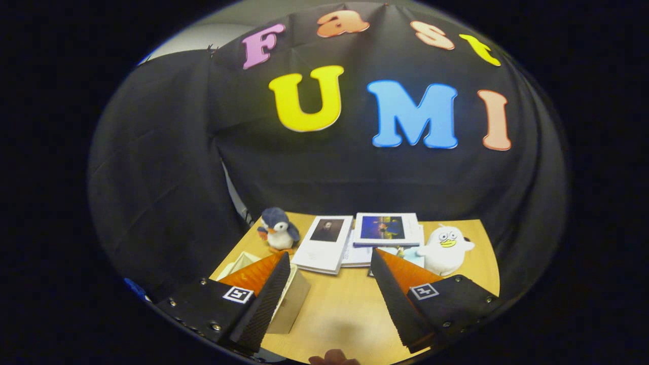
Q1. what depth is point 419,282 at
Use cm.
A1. ~8.3 cm

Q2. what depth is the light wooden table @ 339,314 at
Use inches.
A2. ~14.3 in

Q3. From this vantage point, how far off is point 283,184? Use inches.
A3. ~34.6 in

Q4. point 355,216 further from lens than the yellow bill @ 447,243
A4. yes

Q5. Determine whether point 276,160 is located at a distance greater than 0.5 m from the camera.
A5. yes

